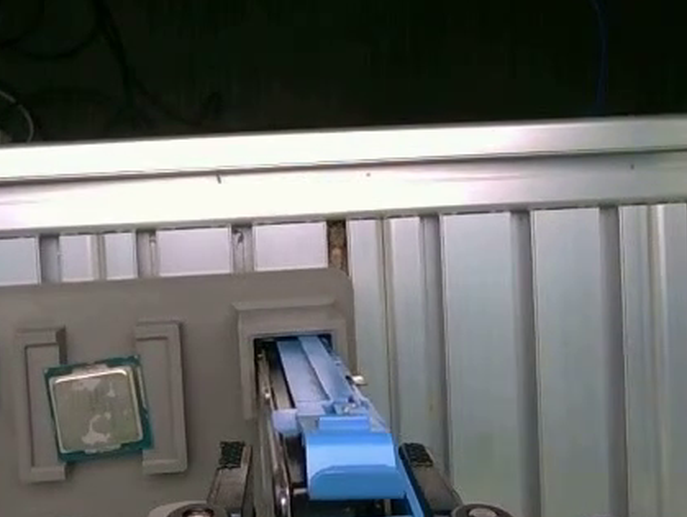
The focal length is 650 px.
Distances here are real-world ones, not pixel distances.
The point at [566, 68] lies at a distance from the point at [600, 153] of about ninety-four centimetres.
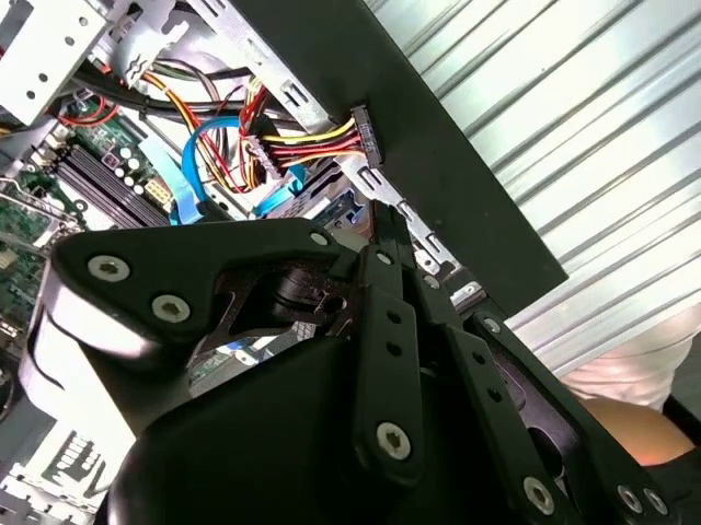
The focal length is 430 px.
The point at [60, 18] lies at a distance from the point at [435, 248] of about eighteen centimetres.
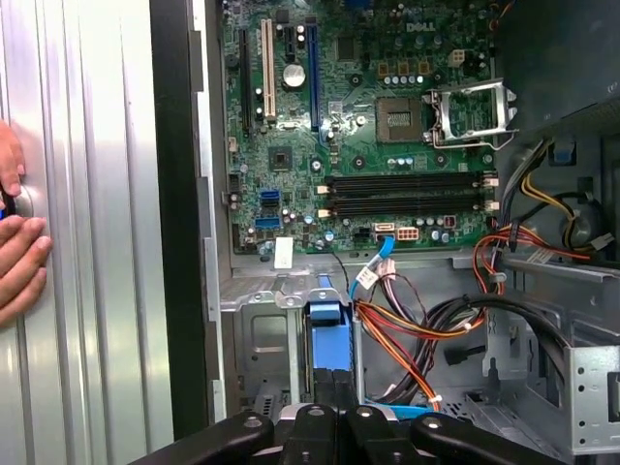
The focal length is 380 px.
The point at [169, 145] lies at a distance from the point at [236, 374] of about twenty-five centimetres.
